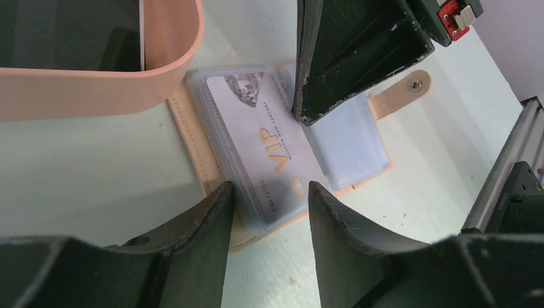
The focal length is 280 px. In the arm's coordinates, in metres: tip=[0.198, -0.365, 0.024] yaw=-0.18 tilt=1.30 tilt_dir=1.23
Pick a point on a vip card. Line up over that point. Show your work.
Vip card: pixel (263, 144)
Spot straight below the gripper: (267, 189)
Error right in the image ≈ -0.003 m
Error up in the image ≈ 0.025 m
Image right, in the arm's axes = (cos(yaw), sin(yaw)) = (cos(-0.18), sin(-0.18)) = (0.984, -0.179)
Image up, in the arm's axes = (-sin(yaw), cos(yaw)) = (0.179, 0.984)
Move = error right × image right + error up × image up = -0.003 × (0.984, -0.179) + 0.025 × (0.179, 0.984) = (0.002, 0.025) m
Target = tip + move = (0.198, -0.365) + (0.002, 0.025) = (0.200, -0.340) m
Length of the move = √(0.002² + 0.025²) = 0.025 m
Lined up before the move (within 0.02 m)? 0.025 ≥ 0.02, so no
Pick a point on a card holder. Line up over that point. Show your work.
Card holder: pixel (192, 144)
Spot straight below the gripper: (267, 189)
Error right in the image ≈ -0.041 m
Error up in the image ≈ 0.022 m
Image right, in the arm's axes = (cos(yaw), sin(yaw)) = (cos(-0.18), sin(-0.18)) = (0.984, -0.179)
Image up, in the arm's axes = (-sin(yaw), cos(yaw)) = (0.179, 0.984)
Move = error right × image right + error up × image up = -0.041 × (0.984, -0.179) + 0.022 × (0.179, 0.984) = (-0.036, 0.029) m
Target = tip + move = (0.198, -0.365) + (-0.036, 0.029) = (0.162, -0.336) m
Length of the move = √((-0.036)² + 0.029²) = 0.046 m
Lined up before the move (within 0.02 m)? 0.046 ≥ 0.02, so no
